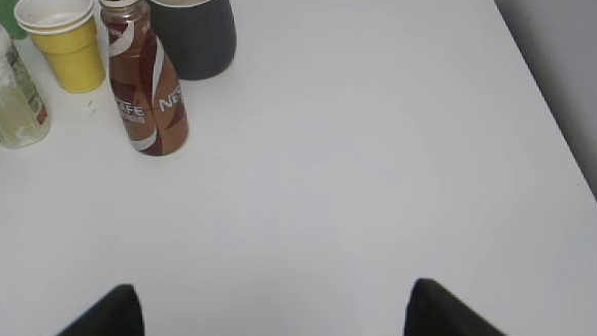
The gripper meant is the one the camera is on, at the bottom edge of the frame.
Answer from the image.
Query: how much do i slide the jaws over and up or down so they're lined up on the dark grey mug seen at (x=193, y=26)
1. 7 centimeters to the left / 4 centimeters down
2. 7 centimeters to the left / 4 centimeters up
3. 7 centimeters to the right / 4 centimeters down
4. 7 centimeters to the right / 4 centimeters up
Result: 2.
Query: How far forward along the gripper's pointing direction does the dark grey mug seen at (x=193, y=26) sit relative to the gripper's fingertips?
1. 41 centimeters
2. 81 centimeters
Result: 1.
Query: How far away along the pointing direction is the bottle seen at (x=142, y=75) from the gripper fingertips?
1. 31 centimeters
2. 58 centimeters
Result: 1.
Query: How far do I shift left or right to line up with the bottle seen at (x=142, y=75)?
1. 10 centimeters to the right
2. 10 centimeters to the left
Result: 2.
